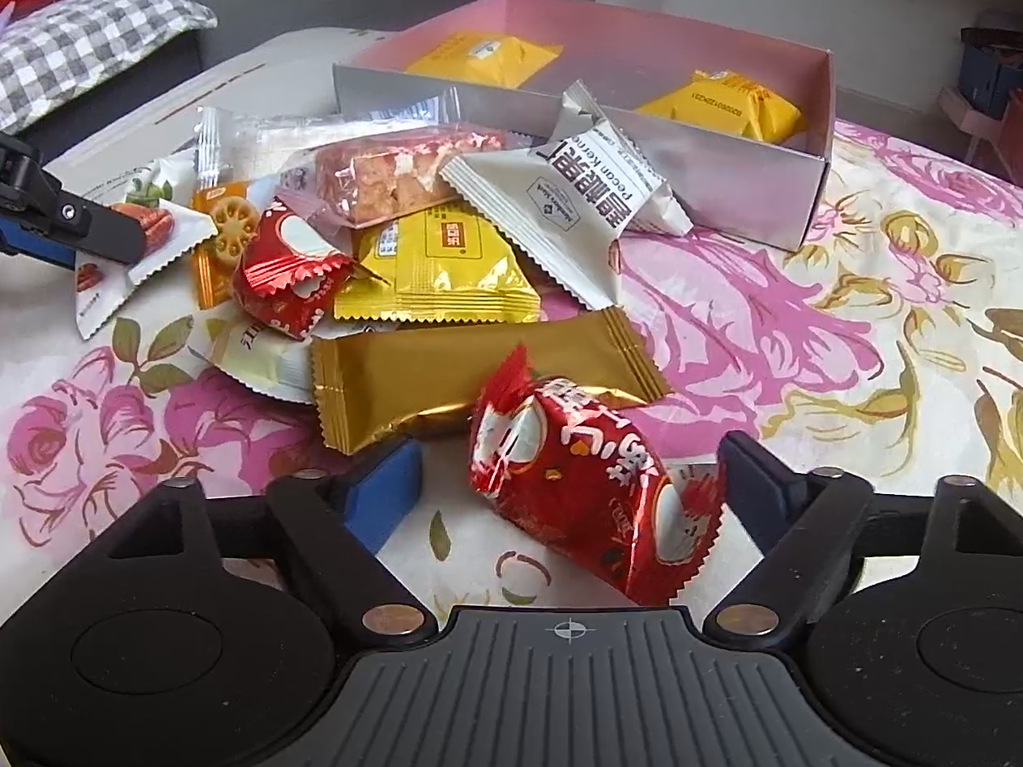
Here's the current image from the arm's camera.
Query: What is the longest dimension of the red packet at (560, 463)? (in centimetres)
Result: It measures roughly 5.8 cm.
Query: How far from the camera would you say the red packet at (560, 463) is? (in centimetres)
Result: Close to 12.1 cm.
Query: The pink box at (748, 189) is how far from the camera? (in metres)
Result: 0.245 m from the camera.
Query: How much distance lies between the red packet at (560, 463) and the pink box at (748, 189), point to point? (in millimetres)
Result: approx 166 mm
